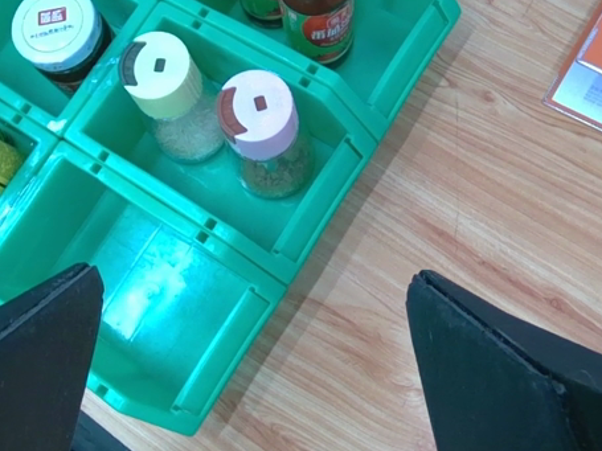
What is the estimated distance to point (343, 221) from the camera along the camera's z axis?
1.421 feet

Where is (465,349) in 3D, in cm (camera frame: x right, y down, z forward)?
(3.1, 2.4, 11.1)

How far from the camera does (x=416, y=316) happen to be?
0.144 m

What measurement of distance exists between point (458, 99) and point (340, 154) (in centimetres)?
11.5

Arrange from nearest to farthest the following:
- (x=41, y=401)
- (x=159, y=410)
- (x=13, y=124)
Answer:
(x=41, y=401)
(x=159, y=410)
(x=13, y=124)

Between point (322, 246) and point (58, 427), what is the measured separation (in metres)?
0.321

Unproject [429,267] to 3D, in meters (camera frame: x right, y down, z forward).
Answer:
(0.092, 0.030, 0.422)

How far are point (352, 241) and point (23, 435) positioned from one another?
0.342 metres

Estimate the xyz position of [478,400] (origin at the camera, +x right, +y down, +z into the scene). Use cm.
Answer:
(3.1, 3.1, 10.5)

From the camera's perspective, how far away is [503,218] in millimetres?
426

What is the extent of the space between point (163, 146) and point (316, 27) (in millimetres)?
144

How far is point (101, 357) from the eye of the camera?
0.382 metres

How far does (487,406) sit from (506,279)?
0.336m

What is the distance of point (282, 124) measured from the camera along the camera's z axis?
33.6 centimetres

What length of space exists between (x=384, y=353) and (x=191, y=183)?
194 millimetres

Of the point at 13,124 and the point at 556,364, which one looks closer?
the point at 556,364

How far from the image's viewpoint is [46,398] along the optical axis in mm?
110

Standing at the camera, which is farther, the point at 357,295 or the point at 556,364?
the point at 357,295

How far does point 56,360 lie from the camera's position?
11.6 cm

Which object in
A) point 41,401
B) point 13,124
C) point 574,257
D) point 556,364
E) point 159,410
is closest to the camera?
point 556,364

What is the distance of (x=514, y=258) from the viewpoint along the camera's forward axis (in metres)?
0.420

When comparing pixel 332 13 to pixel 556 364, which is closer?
pixel 556 364

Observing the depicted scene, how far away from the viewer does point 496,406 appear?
0.097m
